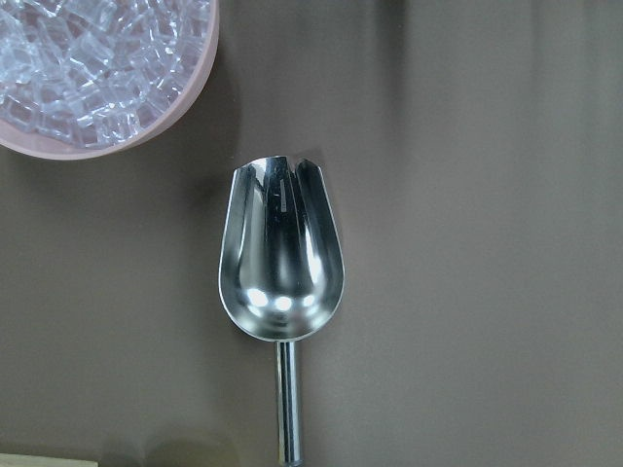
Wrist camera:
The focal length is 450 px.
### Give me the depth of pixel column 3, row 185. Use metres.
about 0.389 m

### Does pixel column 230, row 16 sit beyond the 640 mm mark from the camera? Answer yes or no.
no

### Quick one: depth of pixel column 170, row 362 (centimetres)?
about 39.6 cm

